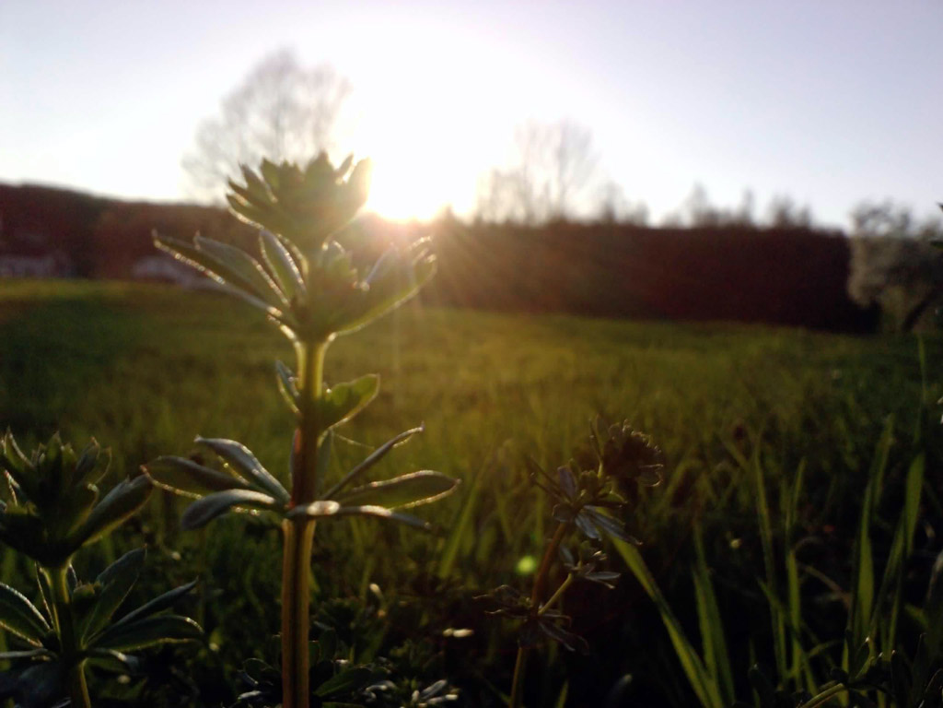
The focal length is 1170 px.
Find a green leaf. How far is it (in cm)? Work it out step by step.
Position in the image: (354, 511)
Edges: (289, 511), (429, 525)
Apparent span = √((429 - 289)² + (525 - 511)²) = 141 px
Real span ≈ 1.8 cm
Depth = focal length × real span / apparent span = 1170 × 1.8 / 141 = 14.9 cm
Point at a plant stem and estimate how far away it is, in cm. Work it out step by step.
Position in the image: (308, 421)
Edges: (303, 502), (316, 342)
Apparent span = √((316 - 303)² + (502 - 342)²) = 161 px
Real span ≈ 2.3 cm
Depth = focal length × real span / apparent span = 1170 × 2.3 / 161 = 16.7 cm
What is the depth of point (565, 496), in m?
0.21
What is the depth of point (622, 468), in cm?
20.3
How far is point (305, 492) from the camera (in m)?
0.17
